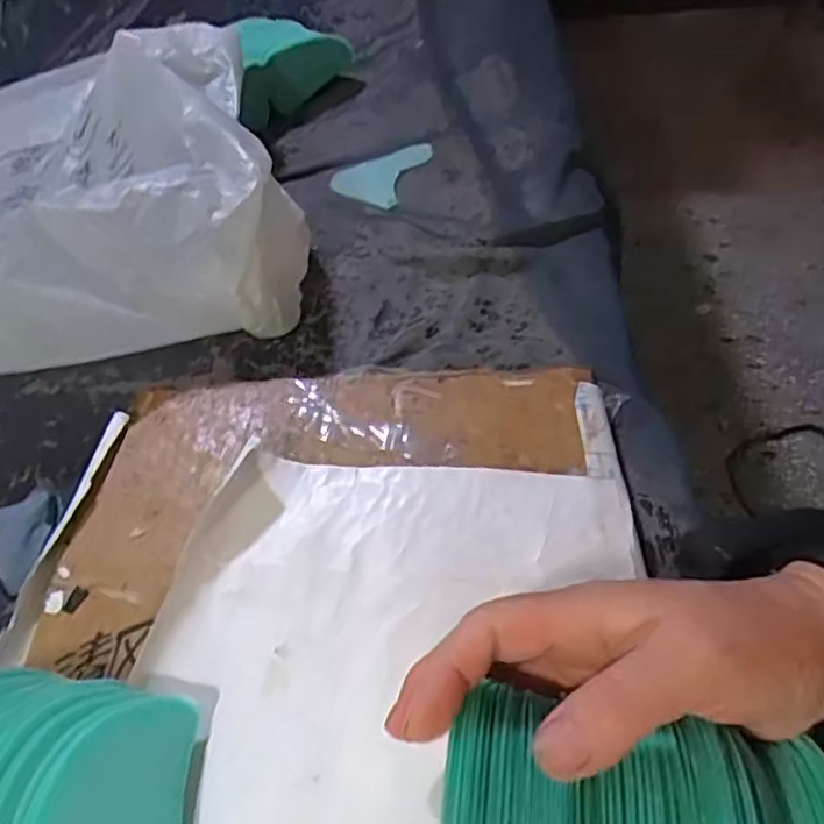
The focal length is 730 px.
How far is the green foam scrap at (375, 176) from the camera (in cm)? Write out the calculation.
Opposite edges: (330, 188), (433, 152)
True span ≈ 10.2 cm
Span in the image = sqrt((433 - 330)^2 + (188 - 152)^2) = 109 px
Depth = focal length * true span / span in the image = 730 * 10.2 / 109 = 68.3 cm
